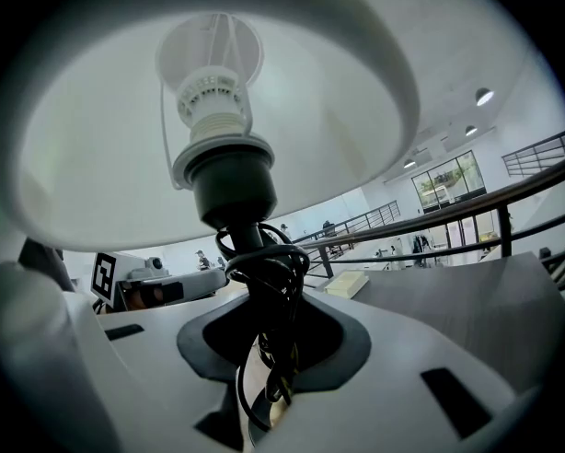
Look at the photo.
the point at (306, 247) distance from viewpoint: 1597 mm.
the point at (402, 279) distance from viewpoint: 605 mm.
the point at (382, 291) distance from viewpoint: 600 mm.
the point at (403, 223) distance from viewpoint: 712 mm.
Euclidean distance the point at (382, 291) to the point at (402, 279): 150 mm.
